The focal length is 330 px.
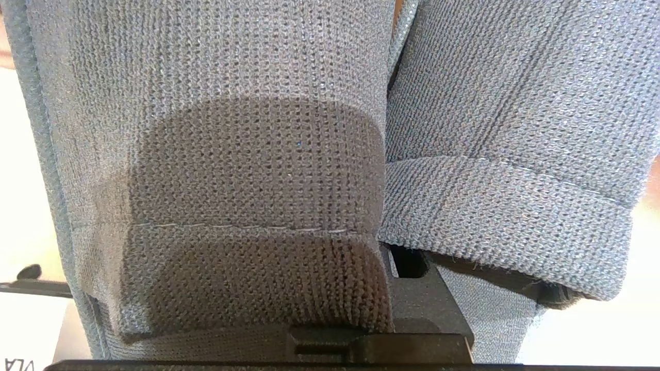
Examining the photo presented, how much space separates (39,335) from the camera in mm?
344

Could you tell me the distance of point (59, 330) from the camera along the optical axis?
346mm

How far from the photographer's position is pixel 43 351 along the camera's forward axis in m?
0.34

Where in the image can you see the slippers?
(248, 154)

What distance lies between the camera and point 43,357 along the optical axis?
0.34 m

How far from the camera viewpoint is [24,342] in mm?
341

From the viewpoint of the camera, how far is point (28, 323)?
1.131 feet

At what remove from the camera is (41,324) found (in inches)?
13.60
